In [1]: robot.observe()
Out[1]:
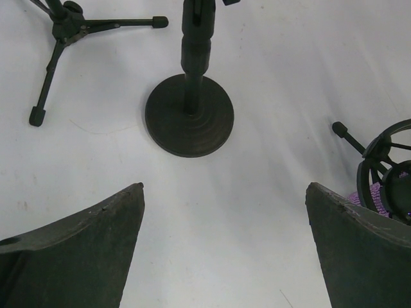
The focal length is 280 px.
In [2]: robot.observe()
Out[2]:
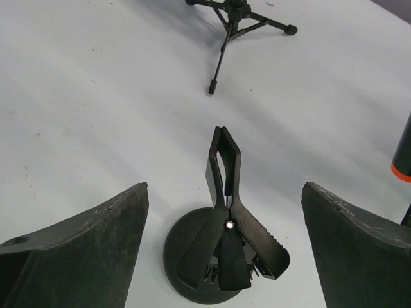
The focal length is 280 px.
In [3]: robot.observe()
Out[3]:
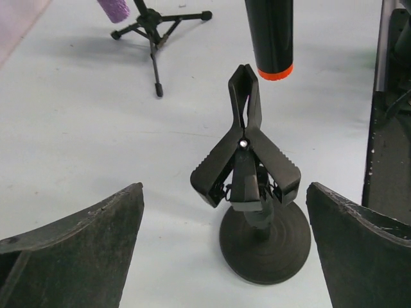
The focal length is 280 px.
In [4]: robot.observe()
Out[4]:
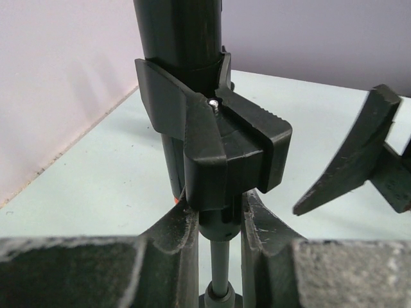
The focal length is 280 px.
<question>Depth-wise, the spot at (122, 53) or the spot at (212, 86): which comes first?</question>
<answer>The spot at (212, 86)</answer>
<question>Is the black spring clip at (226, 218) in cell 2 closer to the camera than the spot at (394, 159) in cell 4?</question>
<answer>Yes</answer>
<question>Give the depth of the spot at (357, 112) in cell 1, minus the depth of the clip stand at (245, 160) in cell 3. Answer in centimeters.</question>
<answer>24.7 centimetres</answer>
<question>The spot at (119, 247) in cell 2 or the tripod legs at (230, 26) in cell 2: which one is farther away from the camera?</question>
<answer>The tripod legs at (230, 26) in cell 2</answer>
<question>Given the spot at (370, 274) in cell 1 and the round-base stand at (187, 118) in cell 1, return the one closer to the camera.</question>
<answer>The spot at (370, 274) in cell 1</answer>
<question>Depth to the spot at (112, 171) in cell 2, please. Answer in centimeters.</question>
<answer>Around 37.1 centimetres</answer>
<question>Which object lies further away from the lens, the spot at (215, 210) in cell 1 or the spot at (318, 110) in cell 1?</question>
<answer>The spot at (318, 110) in cell 1</answer>
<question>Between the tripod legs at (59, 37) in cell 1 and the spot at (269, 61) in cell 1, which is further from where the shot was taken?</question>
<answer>The spot at (269, 61) in cell 1</answer>
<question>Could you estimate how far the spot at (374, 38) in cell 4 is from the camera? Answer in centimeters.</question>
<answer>Around 58.8 centimetres</answer>
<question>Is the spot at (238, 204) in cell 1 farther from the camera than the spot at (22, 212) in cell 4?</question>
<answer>No</answer>
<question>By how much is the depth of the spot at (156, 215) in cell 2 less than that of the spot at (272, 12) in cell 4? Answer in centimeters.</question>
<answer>31.8 centimetres</answer>
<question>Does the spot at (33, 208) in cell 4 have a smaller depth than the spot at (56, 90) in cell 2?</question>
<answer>No</answer>
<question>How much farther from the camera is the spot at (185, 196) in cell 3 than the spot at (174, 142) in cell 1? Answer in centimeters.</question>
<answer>5.1 centimetres</answer>
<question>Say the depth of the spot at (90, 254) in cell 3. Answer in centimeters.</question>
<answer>Around 9.5 centimetres</answer>
